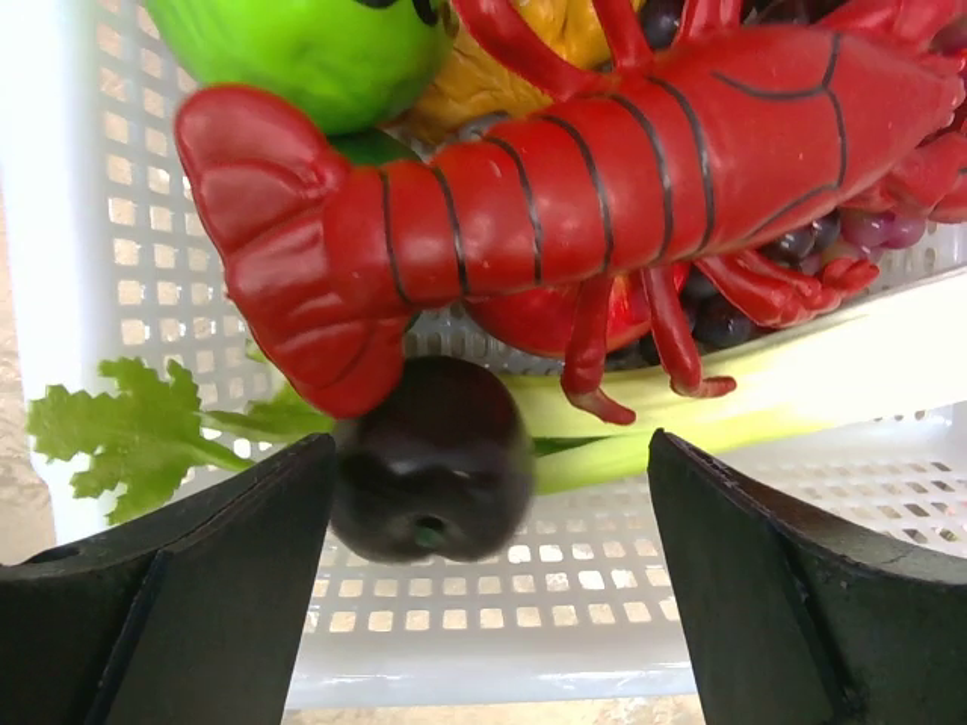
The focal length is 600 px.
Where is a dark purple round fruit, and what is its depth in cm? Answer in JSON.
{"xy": [438, 461], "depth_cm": 15.5}
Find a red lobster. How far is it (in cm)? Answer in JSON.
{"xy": [703, 150], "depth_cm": 12.6}
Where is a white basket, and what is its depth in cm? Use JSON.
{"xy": [568, 615], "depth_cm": 16.7}
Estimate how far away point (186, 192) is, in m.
0.166
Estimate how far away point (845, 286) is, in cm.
18.5
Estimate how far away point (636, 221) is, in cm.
12.6
